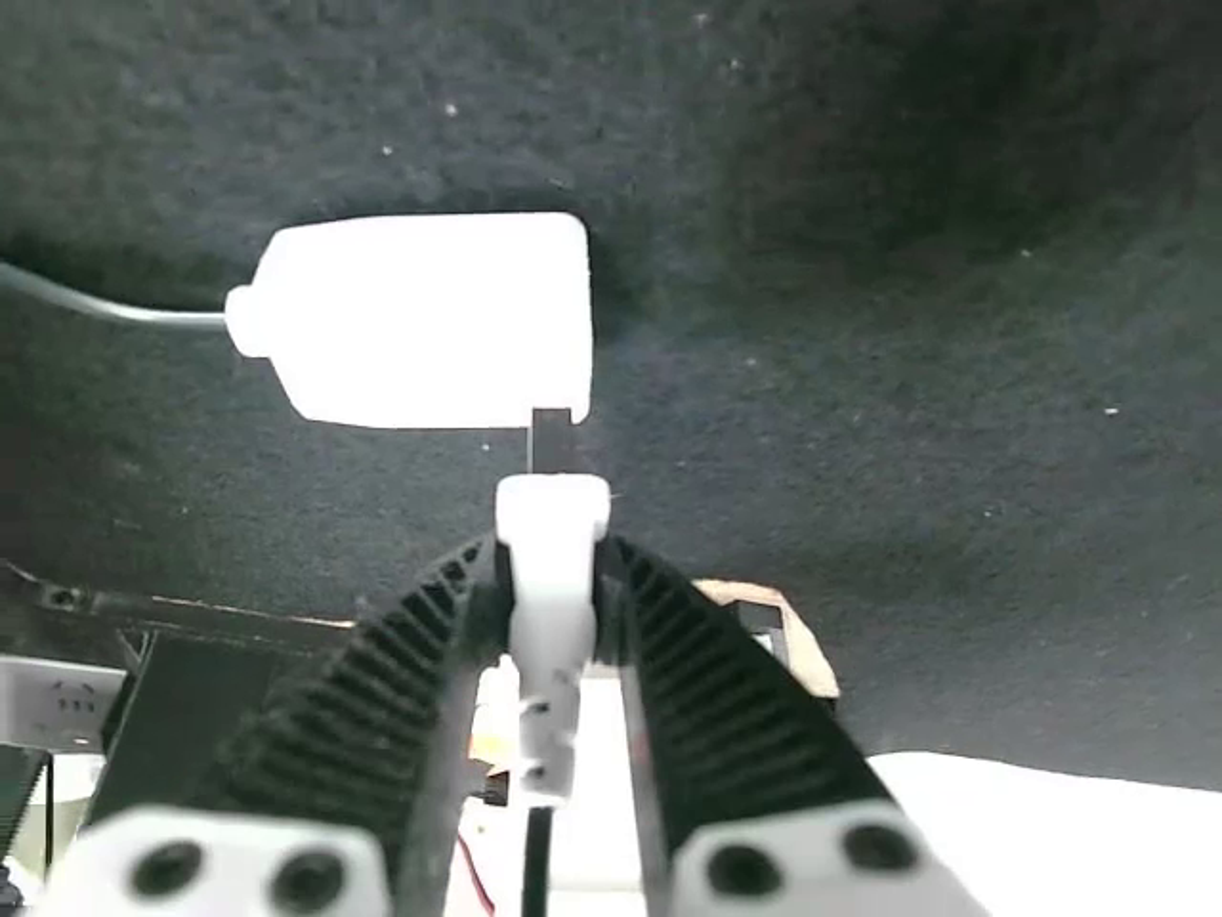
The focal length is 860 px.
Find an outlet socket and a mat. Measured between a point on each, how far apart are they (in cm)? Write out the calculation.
Outlet socket: at (430, 319), depth ≈ 12.6 cm
Mat: at (917, 287), depth ≈ 14.0 cm
Offset in the image plane ≈ 7.6 cm
Depth offset = 14.0 - 12.6 = 1.4 cm
Straight-line distance = sqrt(offset in the image plane^2 + depth offset^2) = sqrt(7.6^2 + 1.4^2) = 7.7 cm
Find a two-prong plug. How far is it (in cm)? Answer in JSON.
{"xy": [552, 526], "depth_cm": 12.1}
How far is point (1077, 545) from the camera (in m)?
0.197
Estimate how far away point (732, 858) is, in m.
0.075
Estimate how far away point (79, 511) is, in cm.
19.8
